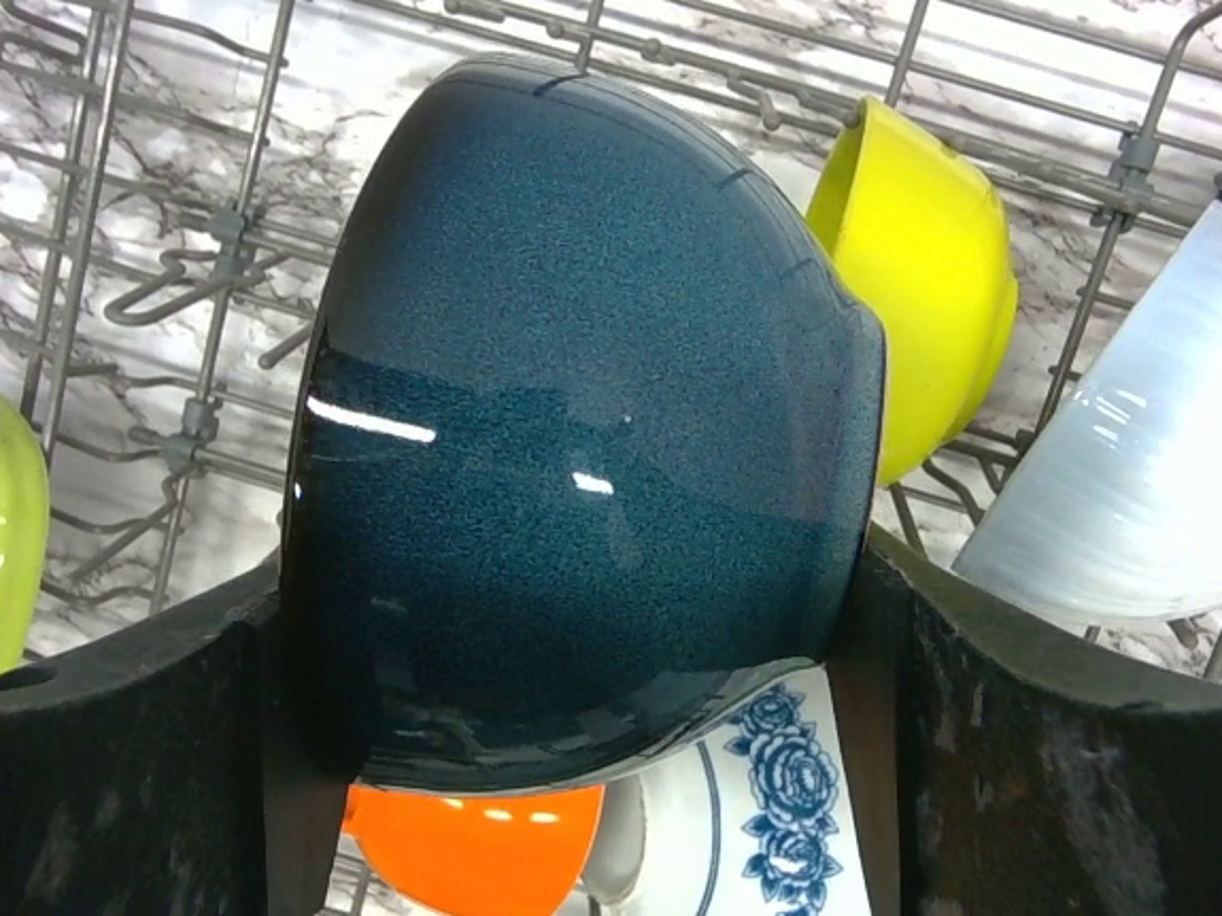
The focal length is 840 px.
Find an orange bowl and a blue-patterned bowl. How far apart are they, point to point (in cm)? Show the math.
Orange bowl: pixel (462, 857), depth: about 22.8 cm
Blue-patterned bowl: pixel (589, 417), depth: about 9.1 cm
Gap in the image plane: about 13.0 cm
Depth gap = 22.8 - 9.1 = 13.7 cm
Total distance = sqrt(gap in the image plane^2 + depth gap^2) = sqrt(13.0^2 + 13.7^2) = 18.9 cm
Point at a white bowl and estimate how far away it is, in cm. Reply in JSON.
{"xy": [1157, 502], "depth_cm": 18.1}
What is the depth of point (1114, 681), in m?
0.07
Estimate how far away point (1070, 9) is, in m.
0.32
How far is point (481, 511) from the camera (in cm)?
8.8
